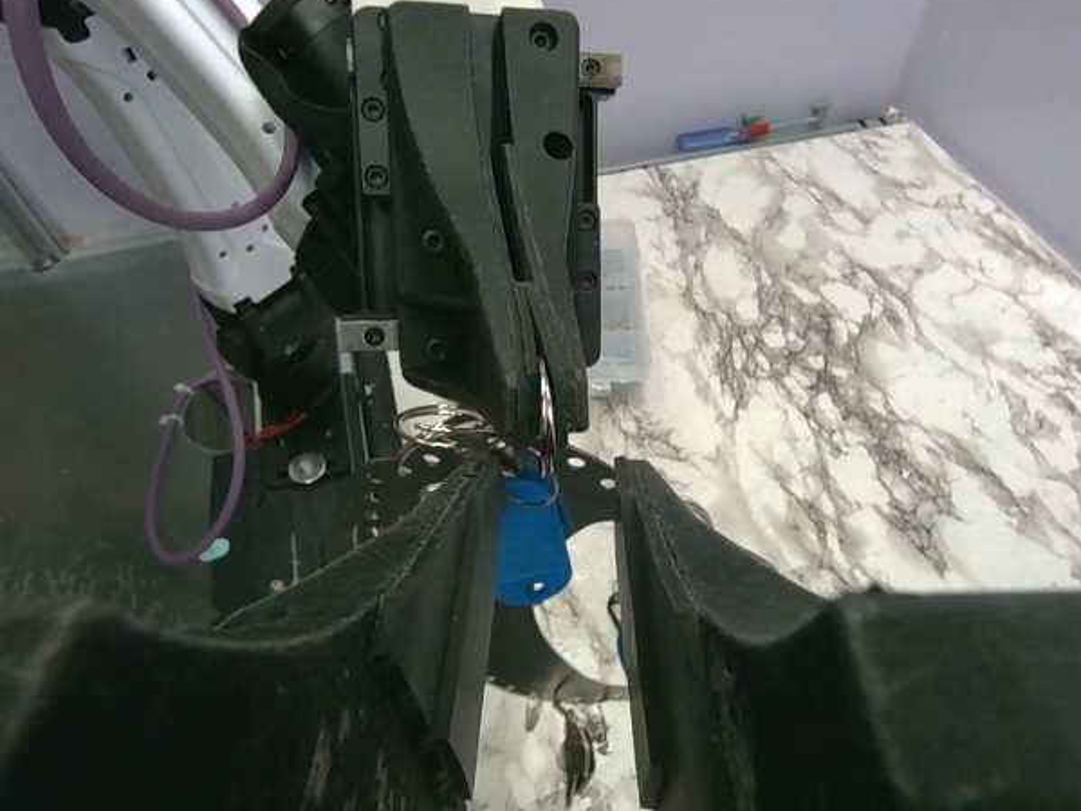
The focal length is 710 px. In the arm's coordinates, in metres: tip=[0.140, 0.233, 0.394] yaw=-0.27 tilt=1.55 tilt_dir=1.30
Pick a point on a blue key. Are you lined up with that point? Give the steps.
Blue key: pixel (535, 531)
Spot straight below the gripper: (555, 510)
Offset right in the picture ~ -0.005 m
Offset up in the picture ~ -0.001 m
Picture right, in the arm's axes = (cos(yaw), sin(yaw)) = (cos(-0.27), sin(-0.27)) = (0.964, -0.267)
Picture up, in the arm's axes = (-sin(yaw), cos(yaw)) = (0.267, 0.964)
Move = offset right * picture right + offset up * picture up = -0.005 * (0.964, -0.267) + (-0.001) * (0.267, 0.964) = (-0.005, 0.000) m
Target = tip + move = (0.140, 0.233) + (-0.005, 0.000) = (0.135, 0.233) m
Distance to move = sqrt((-0.005)**2 + 0.000**2) = 0.005 m
Lined up (within 0.02 m)? 0.005 < 0.02, so yes
